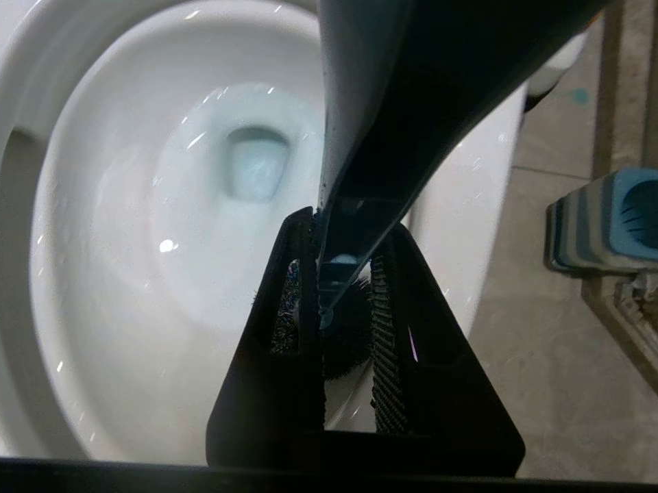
Pixel column 65, row 225 or pixel column 519, row 205, which one's closer?
Pixel column 65, row 225
Between pixel column 179, row 257 and pixel column 637, row 44, what's closest to the camera?
Pixel column 179, row 257
Depth check: which is nearer the camera, pixel column 0, row 125 or pixel column 547, row 321?
Pixel column 0, row 125
How far off is pixel column 52, row 25 from whoever took this picture? (in millimeters) No need to be exact.
311 millimetres
what is distance between pixel column 0, row 125 and pixel column 65, row 225
(in millimeters) No need to be exact.
81 millimetres
